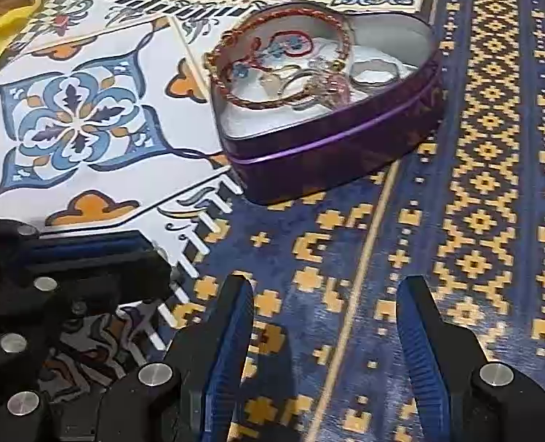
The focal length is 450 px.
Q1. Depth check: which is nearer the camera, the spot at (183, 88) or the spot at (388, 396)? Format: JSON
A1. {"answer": "spot at (388, 396)"}

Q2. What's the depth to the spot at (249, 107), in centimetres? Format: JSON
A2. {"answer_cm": 17.6}

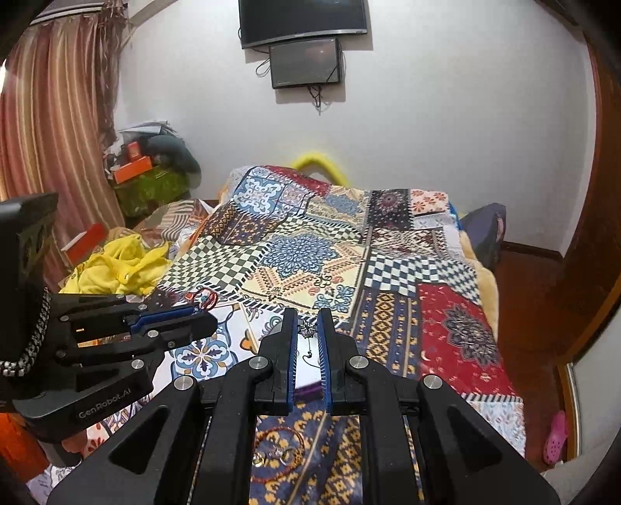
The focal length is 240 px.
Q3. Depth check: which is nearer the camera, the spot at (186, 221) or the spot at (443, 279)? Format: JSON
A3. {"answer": "spot at (443, 279)"}

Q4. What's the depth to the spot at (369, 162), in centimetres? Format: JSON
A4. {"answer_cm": 131.0}

